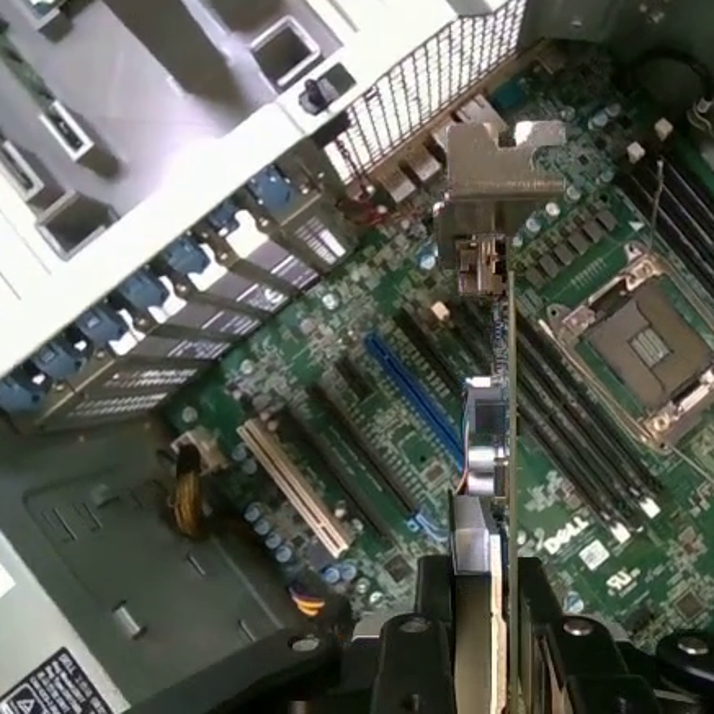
Is the square CPU socket too wide to grasp if the fingers open to 30 millimeters?
A: No B: Yes
B
in the picture, is the green board @ [695, 571] down or up relative to the square CPU socket?
A: down B: up
A
Would the square CPU socket have to shift to the right or to the left to be centred horizontally in the shot?
A: left B: right
A
left or right: which way must the green board @ [695, 571] shift to be centred horizontally in the frame?
A: right B: left
B
